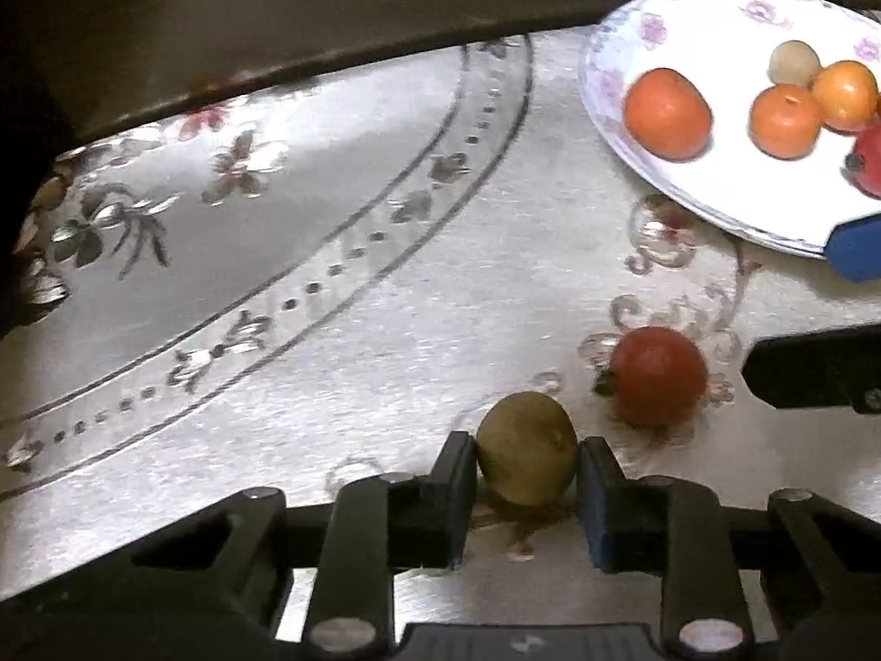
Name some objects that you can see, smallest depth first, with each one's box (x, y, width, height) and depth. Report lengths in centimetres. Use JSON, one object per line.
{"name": "red tomato", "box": [609, 325, 99, 101], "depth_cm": 16.9}
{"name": "orange cherry tomato", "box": [624, 68, 89, 93], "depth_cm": 21.5}
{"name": "orange cherry tomato", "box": [749, 84, 74, 76], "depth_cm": 22.2}
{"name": "orange cherry tomato", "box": [810, 60, 70, 73], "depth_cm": 22.7}
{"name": "small beige ball", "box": [768, 40, 54, 47], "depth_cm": 24.8}

